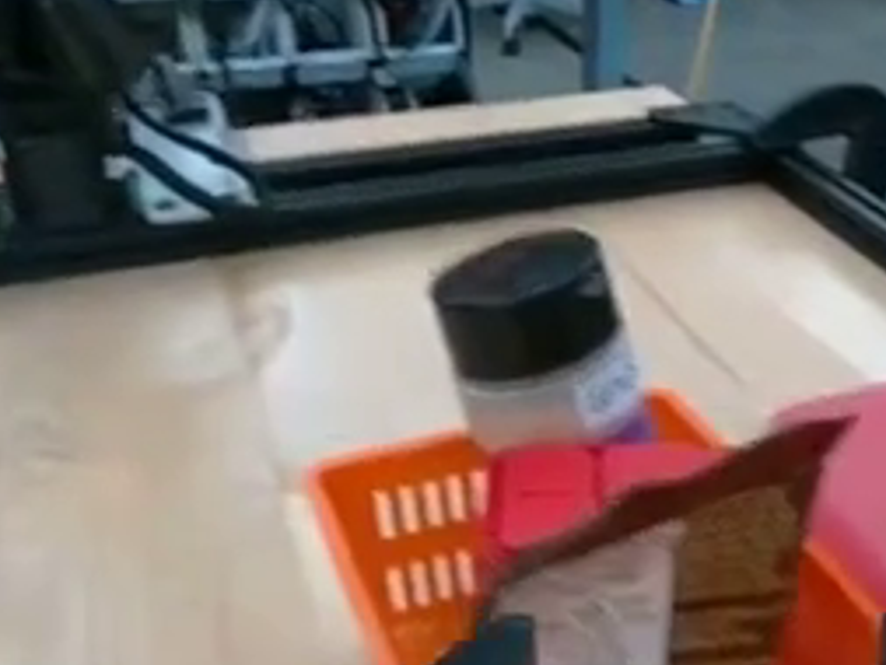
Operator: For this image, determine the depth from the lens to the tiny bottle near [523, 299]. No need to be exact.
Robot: 26cm
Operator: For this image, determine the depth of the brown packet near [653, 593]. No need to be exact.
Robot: 21cm
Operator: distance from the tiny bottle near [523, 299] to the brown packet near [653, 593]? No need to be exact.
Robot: 8cm
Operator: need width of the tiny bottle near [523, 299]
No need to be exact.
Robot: 4cm
